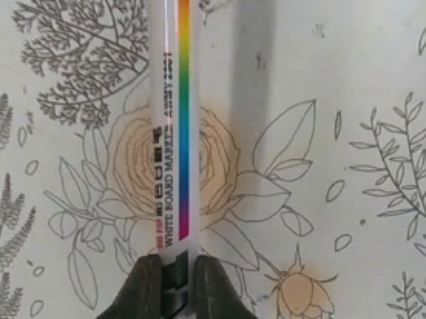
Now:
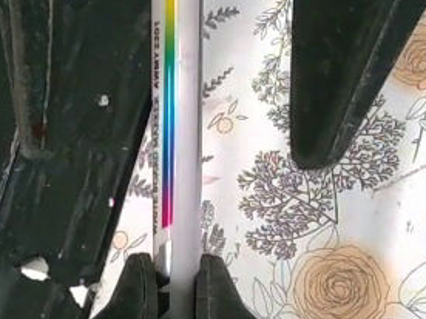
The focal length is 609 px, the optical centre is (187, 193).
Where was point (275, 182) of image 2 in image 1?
[66, 16]
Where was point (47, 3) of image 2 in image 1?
moved
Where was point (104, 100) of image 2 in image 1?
out of view
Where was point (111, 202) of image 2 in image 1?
out of view
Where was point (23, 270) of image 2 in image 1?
out of view
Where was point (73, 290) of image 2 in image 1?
out of view
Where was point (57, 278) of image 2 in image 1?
out of view
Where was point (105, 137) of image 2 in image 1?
out of view
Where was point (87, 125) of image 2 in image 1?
out of view
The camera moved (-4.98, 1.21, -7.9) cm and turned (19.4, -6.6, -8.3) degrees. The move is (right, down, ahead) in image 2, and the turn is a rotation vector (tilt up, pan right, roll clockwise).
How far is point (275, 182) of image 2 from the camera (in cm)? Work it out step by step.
In image 1: (66, 16)
Lens distortion: small
Corrected for the turn = (66, 16) rotated by (-19.4, 6.6, 8.3) degrees = (152, 218)
Disparity in x = 152 - 275 = -123 px
Pixels from centre = 152 - 187 = -35 px
Depth = (focal length × move right - pixels from centre × move ahead) / disparity = (609 × (-4.98) - (-35) × (-7.9)) / (-123) = (-3032.82 - 276.5) / (-123) = -3309.32 / (-123) = 26.9 cm
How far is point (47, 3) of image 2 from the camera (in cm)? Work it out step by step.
In image 1: it moved, so can't triangulate
Depth ≈ 9.6 cm
